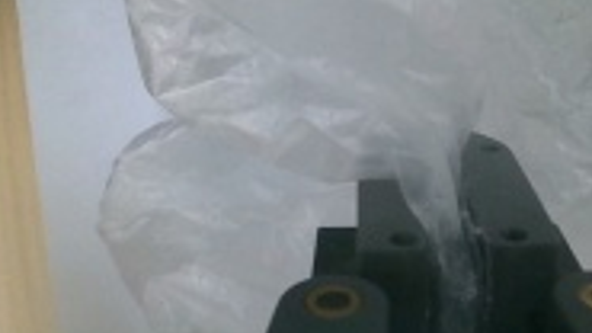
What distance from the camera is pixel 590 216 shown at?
6.77 inches

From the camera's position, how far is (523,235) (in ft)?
0.25

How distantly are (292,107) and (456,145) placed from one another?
3.6cm

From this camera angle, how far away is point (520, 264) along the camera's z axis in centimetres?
7.4

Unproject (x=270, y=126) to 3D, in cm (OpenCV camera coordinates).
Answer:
(-0.5, -0.8, 13.4)

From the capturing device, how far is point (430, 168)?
10.0cm

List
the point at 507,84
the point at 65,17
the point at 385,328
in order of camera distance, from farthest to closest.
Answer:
the point at 65,17 → the point at 507,84 → the point at 385,328

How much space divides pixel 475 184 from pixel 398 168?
0.02 meters

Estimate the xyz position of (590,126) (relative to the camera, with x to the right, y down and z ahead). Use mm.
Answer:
(80, -11, 181)

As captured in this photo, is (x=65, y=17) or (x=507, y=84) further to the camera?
(x=65, y=17)

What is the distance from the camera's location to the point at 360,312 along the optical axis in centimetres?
6.9

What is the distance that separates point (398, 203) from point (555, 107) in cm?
11.3

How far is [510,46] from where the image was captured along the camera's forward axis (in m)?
0.19

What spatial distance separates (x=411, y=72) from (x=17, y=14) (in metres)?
0.23

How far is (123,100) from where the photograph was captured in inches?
10.27

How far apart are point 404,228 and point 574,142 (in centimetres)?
11.5

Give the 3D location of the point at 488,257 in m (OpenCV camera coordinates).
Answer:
(0.021, 0.010, 0.076)

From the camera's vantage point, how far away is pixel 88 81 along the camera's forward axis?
27.0 cm

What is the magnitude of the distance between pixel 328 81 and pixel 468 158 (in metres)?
0.04

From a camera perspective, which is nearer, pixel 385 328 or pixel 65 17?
pixel 385 328

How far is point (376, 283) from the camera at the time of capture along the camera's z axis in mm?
80

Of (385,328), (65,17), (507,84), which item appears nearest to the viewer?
(385,328)
